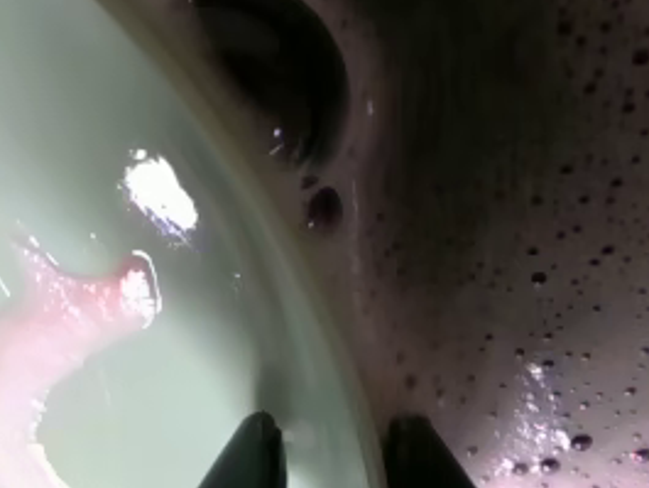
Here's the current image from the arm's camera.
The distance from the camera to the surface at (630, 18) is 0.07 m.
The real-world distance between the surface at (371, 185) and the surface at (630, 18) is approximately 0.03 m.
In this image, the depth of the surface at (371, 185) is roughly 0.08 m.
